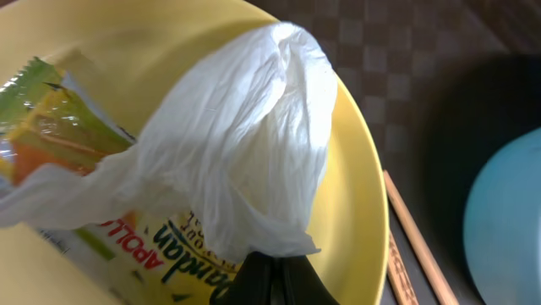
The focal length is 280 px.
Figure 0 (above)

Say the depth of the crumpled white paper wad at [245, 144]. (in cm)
8.2
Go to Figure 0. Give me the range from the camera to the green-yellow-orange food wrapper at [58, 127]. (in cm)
9.7
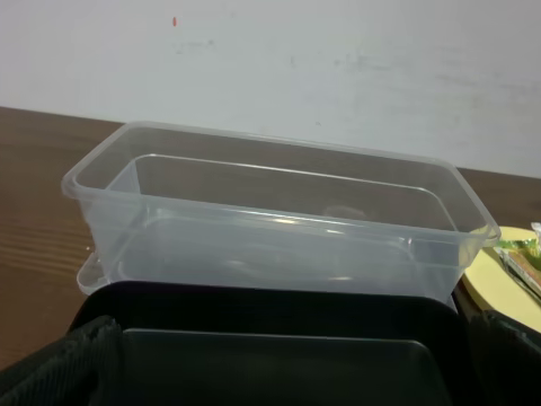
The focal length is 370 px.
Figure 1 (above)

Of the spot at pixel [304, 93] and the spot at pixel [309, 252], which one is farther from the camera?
spot at pixel [304, 93]
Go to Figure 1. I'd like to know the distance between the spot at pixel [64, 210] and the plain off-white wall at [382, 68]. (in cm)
45.8
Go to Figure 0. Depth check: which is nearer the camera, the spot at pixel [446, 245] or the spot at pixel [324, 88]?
spot at pixel [324, 88]
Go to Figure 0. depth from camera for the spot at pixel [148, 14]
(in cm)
10.7
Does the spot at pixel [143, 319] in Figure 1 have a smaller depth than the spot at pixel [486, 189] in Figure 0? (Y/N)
N
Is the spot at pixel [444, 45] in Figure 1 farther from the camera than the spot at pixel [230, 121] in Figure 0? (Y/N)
Y
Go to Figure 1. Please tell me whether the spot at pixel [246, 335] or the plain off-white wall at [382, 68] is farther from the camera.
plain off-white wall at [382, 68]
